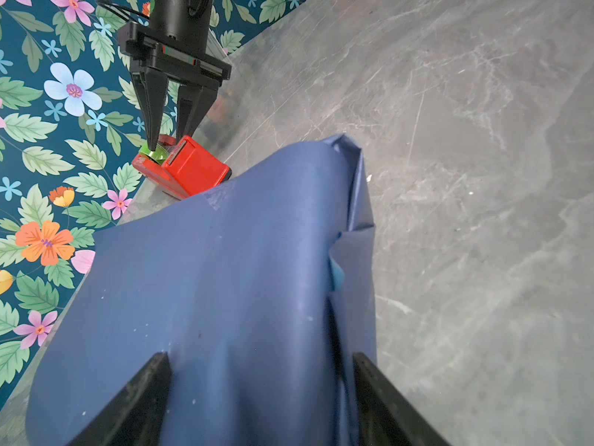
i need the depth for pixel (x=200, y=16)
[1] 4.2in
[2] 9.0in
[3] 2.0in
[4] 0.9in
[2] 9.0in
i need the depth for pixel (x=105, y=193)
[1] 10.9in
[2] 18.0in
[2] 18.0in
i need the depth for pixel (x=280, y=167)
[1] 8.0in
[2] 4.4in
[2] 4.4in
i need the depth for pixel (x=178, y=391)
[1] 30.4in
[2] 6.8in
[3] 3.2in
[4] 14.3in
[3] 3.2in
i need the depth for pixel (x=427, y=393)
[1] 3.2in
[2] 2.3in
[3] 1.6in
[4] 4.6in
[4] 4.6in
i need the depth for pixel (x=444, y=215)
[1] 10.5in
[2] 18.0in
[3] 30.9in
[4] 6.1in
[4] 6.1in
